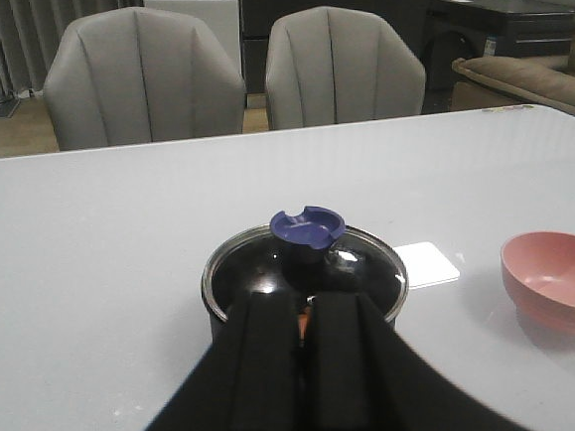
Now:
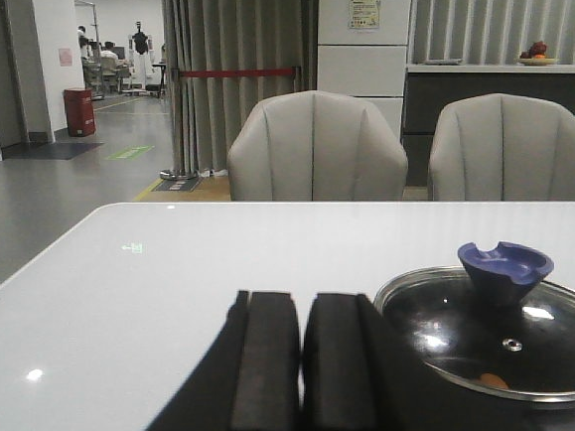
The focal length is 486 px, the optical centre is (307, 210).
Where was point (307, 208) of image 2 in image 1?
[139, 152]
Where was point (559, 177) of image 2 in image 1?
[382, 88]
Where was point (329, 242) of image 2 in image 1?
[167, 190]
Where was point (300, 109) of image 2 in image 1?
[121, 30]
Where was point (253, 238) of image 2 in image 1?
[84, 196]
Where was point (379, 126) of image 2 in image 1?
[211, 46]
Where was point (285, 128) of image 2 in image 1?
[107, 53]
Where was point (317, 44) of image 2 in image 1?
out of view
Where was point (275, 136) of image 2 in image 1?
[96, 62]
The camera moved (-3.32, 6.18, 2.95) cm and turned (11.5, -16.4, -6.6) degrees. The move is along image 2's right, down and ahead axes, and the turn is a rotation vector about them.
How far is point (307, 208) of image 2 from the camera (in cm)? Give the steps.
In image 1: (139, 152)
Lens distortion: small
With the camera's turn undone = (139, 152) rotated by (-11.5, 16.4, 6.6) degrees = (287, 241)
Disparity in y = 241 − 208 = 33 px
Pixels from centre = 241 − 210 = 31 px
Depth = (focal length × move down − pixels from centre × move ahead) ÷ disparity = (486 × 6.18 − 31 × 2.95) ÷ 33 = (3003.48 − 91.45) ÷ 33 = 2912.03 ÷ 33 = 88.2 cm
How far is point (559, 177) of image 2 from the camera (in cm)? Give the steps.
In image 1: (382, 88)
Lens distortion: small
With the camera's turn undone = (382, 88) rotated by (-11.5, 16.4, 6.6) degrees = (540, 200)
Disparity in y = 200 − 177 = 23 px
Pixels from centre = 200 − 210 = -10 px
Depth = (focal length × move down − pixels from centre × move ahead) ÷ disparity = (486 × 6.18 − (-10) × 2.95) ÷ 23 = (3003.48 − (-29.5)) ÷ 23 = 3032.98 ÷ 23 = 131.9 cm
